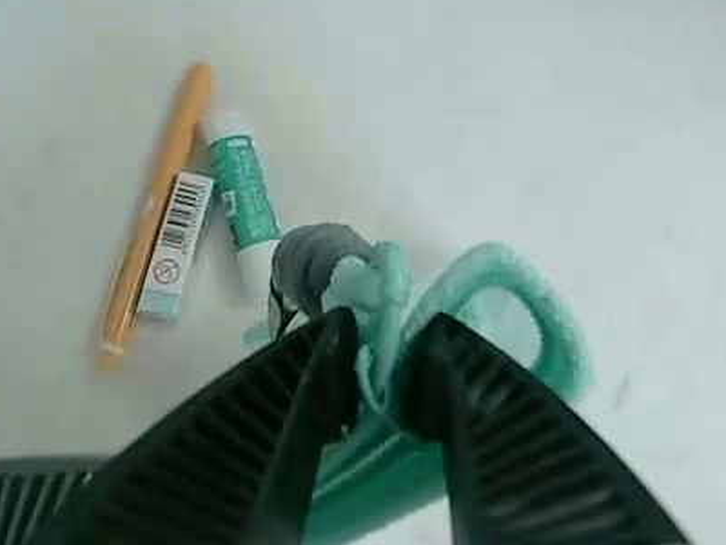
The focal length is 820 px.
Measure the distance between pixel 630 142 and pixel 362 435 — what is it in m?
0.271

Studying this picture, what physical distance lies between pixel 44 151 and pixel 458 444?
28.7cm

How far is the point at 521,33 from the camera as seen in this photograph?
0.374 meters

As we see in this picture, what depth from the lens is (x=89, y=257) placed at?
33.8 cm

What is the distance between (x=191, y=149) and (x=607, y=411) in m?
0.206

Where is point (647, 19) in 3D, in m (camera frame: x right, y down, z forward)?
(0.134, -0.120, 0.380)

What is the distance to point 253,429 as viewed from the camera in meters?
0.106

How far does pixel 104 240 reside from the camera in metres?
0.339

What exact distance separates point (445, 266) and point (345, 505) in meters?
0.211

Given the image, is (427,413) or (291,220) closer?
(427,413)

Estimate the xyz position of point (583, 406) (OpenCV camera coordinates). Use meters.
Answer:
(0.092, 0.055, 0.349)

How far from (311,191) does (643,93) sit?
0.161 meters

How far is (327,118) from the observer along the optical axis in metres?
0.359

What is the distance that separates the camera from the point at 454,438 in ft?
0.352

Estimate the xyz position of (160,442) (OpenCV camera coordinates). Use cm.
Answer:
(-2.5, 2.1, 10.3)

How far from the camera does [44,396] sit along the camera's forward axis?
0.327 m

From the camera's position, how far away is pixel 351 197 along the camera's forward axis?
1.162ft

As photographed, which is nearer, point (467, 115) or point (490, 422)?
point (490, 422)

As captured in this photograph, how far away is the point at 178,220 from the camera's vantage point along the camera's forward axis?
332 mm

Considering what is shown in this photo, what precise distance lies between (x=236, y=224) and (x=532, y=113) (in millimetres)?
143
